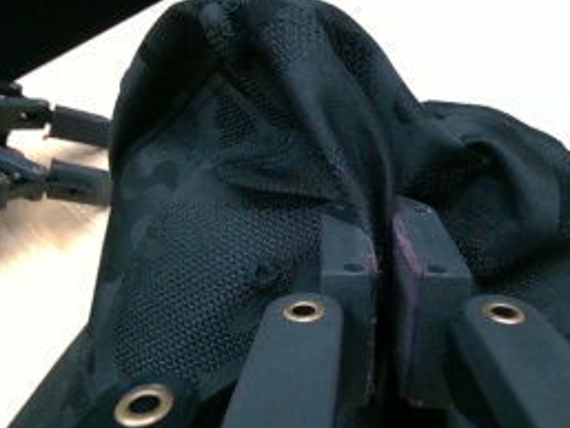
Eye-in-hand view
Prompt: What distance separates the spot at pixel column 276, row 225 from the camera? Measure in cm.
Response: 9.9 centimetres

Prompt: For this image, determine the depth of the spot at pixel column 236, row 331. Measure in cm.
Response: 9.4 centimetres

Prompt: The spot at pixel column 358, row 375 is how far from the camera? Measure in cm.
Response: 8.0 centimetres

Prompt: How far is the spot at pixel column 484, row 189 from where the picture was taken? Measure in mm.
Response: 110 millimetres

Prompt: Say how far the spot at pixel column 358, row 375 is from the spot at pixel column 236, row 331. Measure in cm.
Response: 2.6 centimetres

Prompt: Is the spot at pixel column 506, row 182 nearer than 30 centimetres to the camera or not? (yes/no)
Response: Yes

